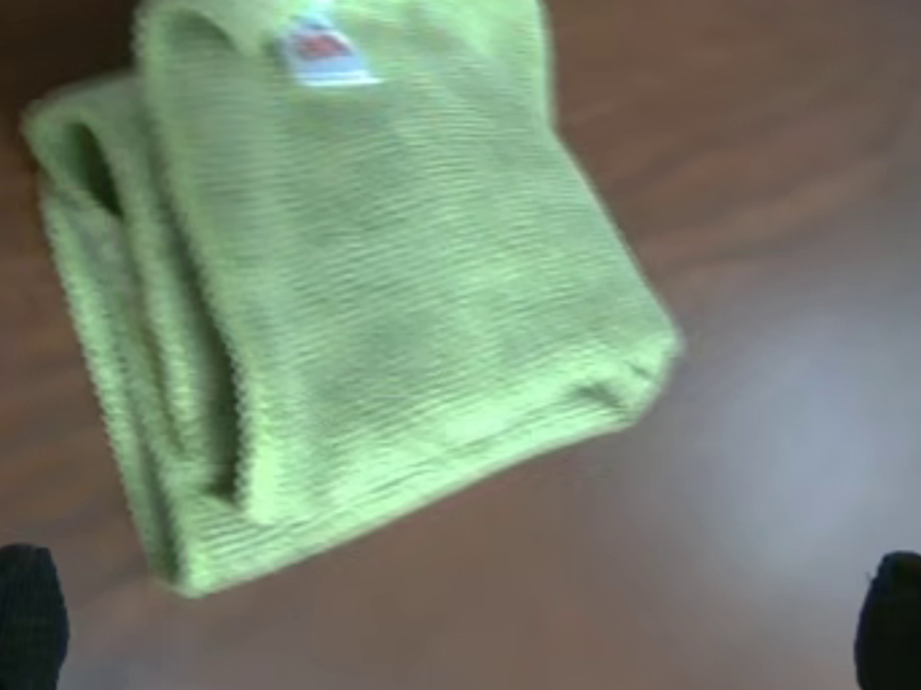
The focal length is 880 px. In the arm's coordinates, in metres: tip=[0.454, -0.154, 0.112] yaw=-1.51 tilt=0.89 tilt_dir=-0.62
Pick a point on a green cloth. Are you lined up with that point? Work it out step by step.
Green cloth: at (371, 318)
Where the gripper would land if lowered straight down: (110, 518)
Gap right in the image ≈ 0.036 m
Gap up in the image ≈ 0.042 m
Image right, in the arm's axes = (cos(yaw), sin(yaw)) = (cos(-1.51), sin(-1.51)) = (0.061, -0.998)
Image up, in the arm's axes = (-sin(yaw), cos(yaw)) = (0.998, 0.061)
Move = gap right · image right + gap up · image up = 0.036 · (0.061, -0.998) + 0.042 · (0.998, 0.061) = (0.044, -0.033) m
Goal = tip + move = (0.454, -0.154) + (0.044, -0.033) = (0.498, -0.187) m
Distance to move = √(0.044² + (-0.033)²) = 0.055 m
Lined up (within 0.02 m)? 0.055 ≥ 0.02, so no
